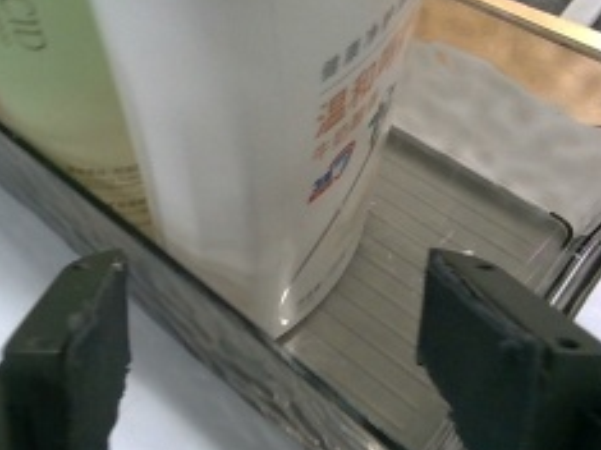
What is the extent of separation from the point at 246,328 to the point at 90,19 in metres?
0.086

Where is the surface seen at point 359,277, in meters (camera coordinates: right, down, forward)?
(0.024, 0.022, 0.236)

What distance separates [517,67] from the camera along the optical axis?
0.225 meters

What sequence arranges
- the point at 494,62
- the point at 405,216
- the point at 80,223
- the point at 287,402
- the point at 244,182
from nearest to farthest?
the point at 244,182, the point at 287,402, the point at 80,223, the point at 494,62, the point at 405,216

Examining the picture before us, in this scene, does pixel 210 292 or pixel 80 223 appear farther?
pixel 80 223

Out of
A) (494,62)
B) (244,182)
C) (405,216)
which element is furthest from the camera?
(405,216)

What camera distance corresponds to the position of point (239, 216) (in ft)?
0.443

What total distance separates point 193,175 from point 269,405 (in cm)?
9.3

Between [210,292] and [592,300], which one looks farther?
[592,300]

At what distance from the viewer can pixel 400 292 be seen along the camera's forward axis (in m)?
0.233

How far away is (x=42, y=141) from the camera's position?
16.8 centimetres

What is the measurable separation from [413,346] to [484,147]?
0.315ft

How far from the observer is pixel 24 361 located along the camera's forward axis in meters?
0.065

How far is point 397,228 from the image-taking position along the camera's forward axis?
25.0 centimetres

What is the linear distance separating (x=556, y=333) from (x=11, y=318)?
0.208 metres

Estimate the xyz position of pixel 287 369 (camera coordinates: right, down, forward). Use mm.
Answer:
(-3, 36, 137)

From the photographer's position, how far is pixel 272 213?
13.8cm

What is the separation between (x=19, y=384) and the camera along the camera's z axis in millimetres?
66

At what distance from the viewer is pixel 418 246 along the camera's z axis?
0.808 feet

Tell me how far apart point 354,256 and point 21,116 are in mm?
141

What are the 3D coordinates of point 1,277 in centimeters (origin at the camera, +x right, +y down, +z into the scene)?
(-12.9, 2.2, 22.5)

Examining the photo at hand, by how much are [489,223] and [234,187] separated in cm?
15.9
